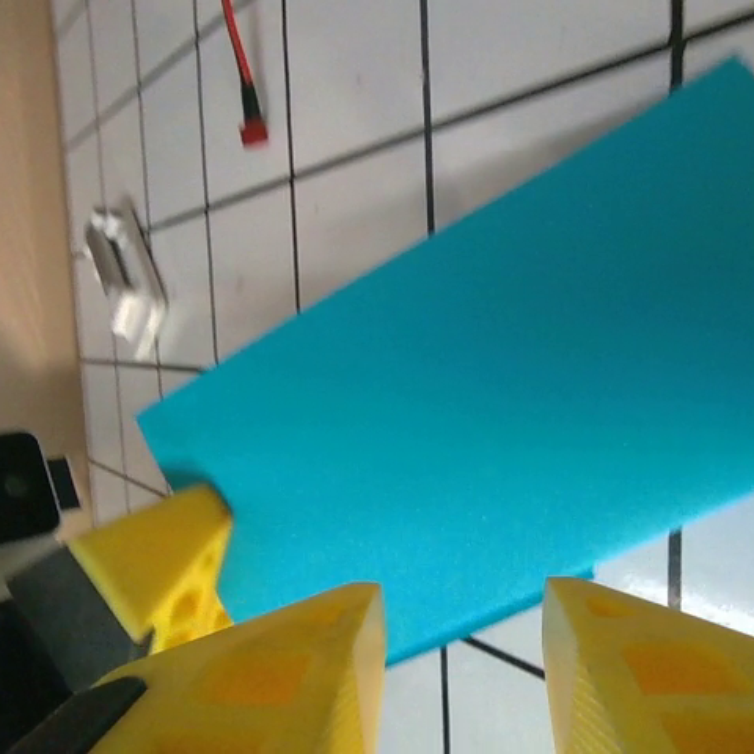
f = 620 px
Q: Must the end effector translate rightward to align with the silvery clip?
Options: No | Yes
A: No
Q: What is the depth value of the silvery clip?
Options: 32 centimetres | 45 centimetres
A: 45 centimetres
